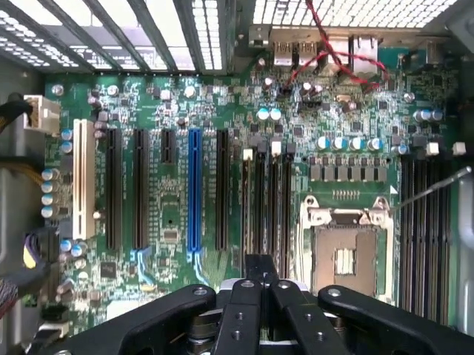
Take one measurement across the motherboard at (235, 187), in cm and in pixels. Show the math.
Real size ≈ 27.6 cm
Edge pixels: (44, 205), (400, 173)
Apparent size = sqrt((400 - 44)^2 + (205 - 173)^2) = 357 px
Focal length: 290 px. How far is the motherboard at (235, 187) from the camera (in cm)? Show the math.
Depth = focal length * real size / apparent size = 290 * 27.6 / 357 = 22.4 cm
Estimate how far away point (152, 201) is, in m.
0.223
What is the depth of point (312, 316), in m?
0.085
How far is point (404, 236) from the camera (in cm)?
22.3
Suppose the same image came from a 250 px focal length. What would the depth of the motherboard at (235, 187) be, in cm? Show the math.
Depth = focal length * real size / apparent size = 250 * 27.6 / 357 = 19.3 cm
